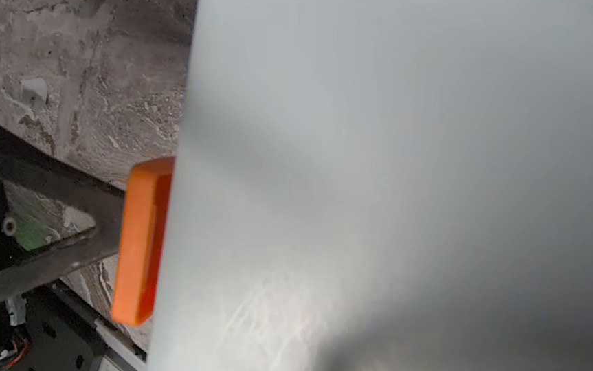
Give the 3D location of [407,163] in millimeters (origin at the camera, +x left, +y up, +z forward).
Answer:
(-22, 4, 90)

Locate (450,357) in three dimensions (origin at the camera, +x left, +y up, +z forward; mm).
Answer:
(-31, -32, 89)

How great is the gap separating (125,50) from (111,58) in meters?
0.01

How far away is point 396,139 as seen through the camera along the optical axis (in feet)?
0.30

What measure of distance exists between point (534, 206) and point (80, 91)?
1.118 ft

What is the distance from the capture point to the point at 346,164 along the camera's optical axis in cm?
9.6

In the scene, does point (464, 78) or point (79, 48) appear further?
point (79, 48)

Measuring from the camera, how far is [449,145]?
8.6 centimetres

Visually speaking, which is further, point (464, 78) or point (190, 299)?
point (190, 299)

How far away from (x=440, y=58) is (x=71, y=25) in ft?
1.09

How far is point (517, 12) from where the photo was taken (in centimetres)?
7.8

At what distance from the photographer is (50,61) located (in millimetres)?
363

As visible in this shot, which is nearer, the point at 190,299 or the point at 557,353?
the point at 557,353

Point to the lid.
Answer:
[501,140]

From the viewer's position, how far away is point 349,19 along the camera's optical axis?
3.69 inches

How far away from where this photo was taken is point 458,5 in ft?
0.27

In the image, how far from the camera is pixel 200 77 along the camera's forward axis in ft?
0.37

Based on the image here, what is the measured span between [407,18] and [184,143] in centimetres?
6.2
